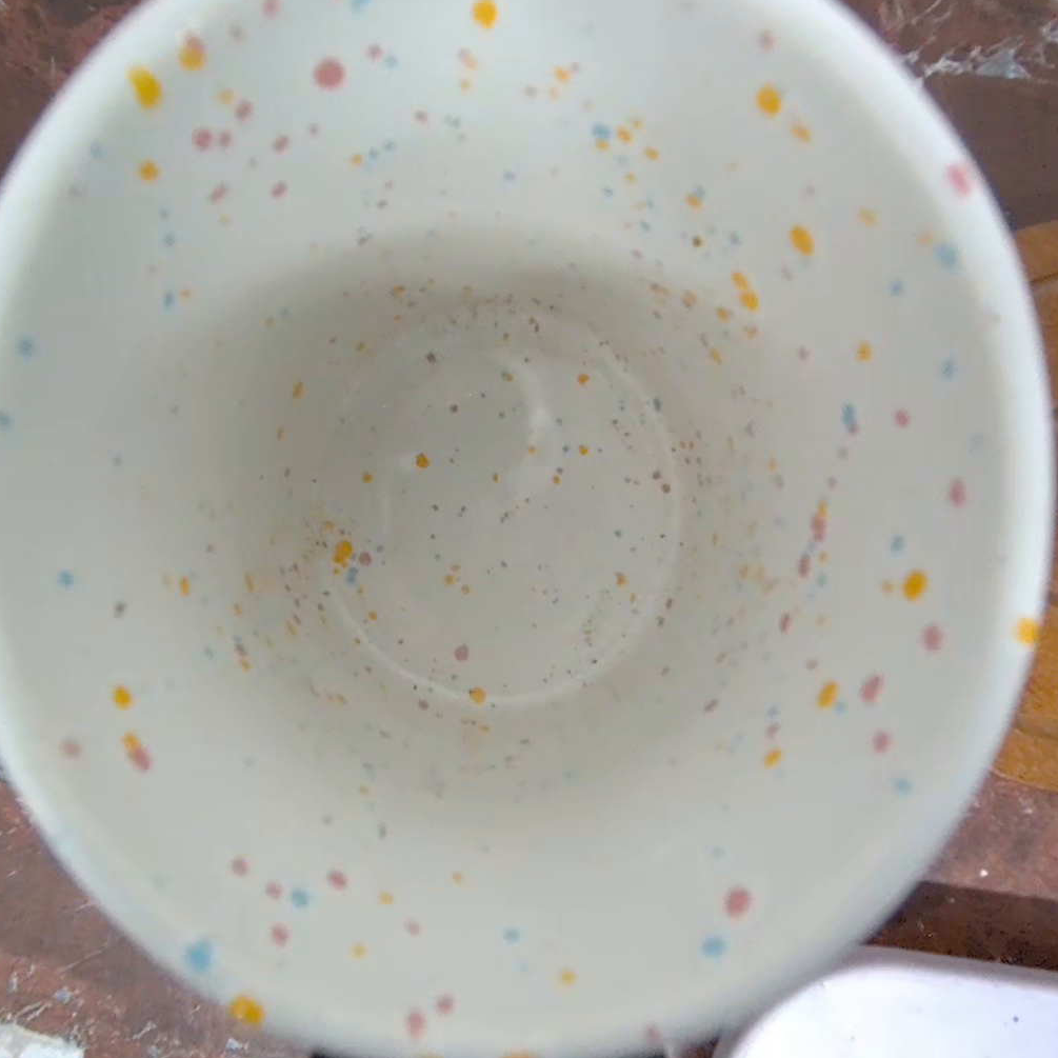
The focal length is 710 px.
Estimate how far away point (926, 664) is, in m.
0.062
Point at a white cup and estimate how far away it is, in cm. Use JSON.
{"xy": [491, 475], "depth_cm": 14.3}
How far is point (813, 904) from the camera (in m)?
0.058
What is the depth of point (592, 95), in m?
0.071
